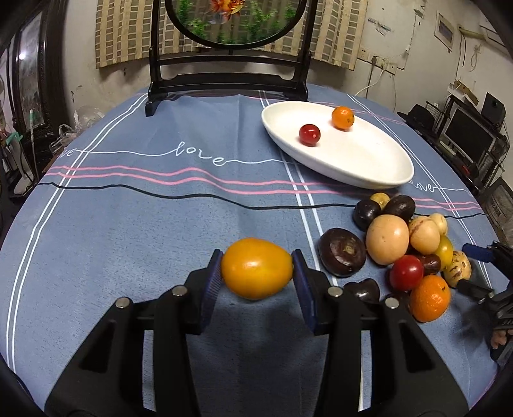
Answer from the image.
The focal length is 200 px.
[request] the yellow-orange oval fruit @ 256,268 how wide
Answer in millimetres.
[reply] 41mm
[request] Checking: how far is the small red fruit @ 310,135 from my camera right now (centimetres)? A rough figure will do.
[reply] 25cm
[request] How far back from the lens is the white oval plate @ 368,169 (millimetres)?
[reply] 250mm
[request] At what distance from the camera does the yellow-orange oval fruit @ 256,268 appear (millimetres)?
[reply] 100mm
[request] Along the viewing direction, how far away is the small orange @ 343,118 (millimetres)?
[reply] 314mm
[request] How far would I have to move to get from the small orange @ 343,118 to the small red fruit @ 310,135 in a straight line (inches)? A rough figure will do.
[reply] 5in
